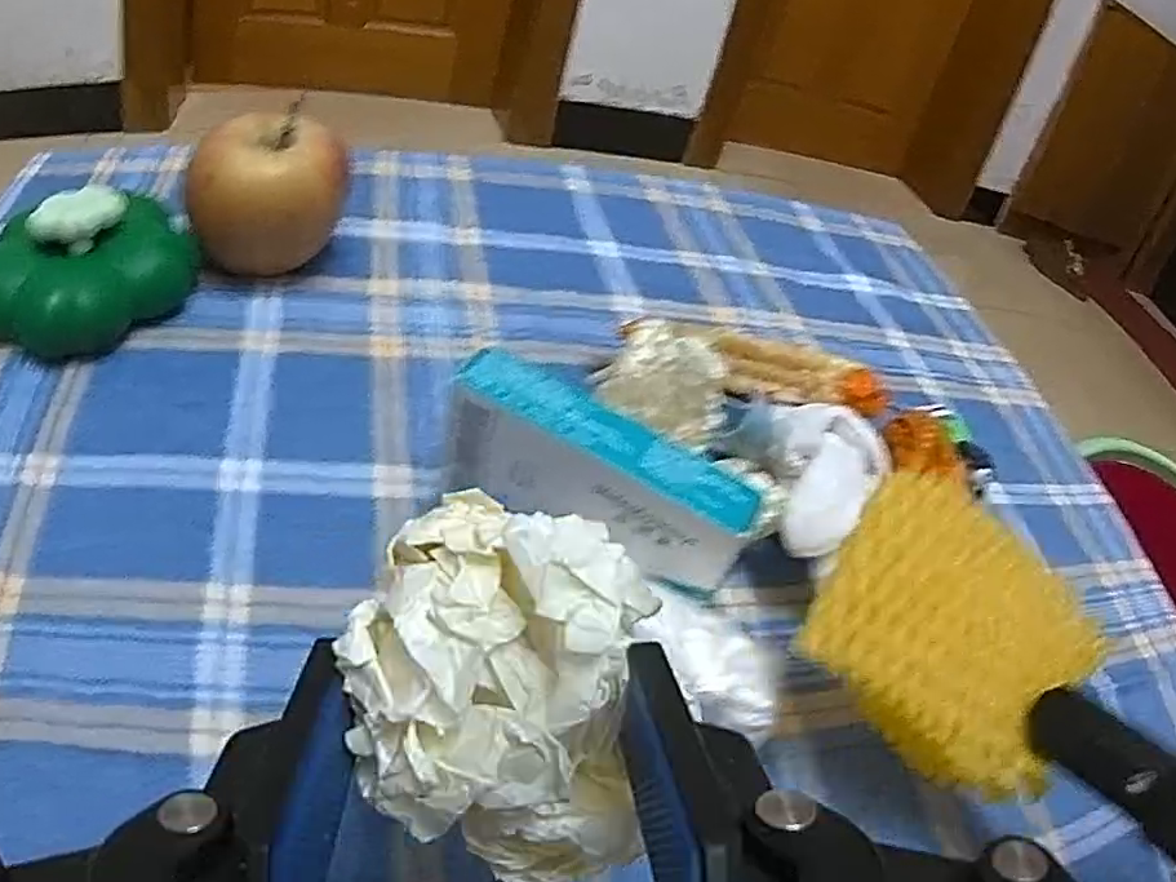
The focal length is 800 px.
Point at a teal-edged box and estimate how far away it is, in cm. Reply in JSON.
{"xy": [612, 471], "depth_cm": 19.9}
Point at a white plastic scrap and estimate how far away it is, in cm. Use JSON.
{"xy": [722, 665], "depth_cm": 18.6}
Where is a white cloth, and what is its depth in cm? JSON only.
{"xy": [831, 471], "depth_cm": 22.6}
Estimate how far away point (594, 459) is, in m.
0.199
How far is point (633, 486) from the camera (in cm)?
19.7
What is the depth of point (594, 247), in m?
0.370
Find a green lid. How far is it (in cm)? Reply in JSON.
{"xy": [79, 274], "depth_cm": 25.5}
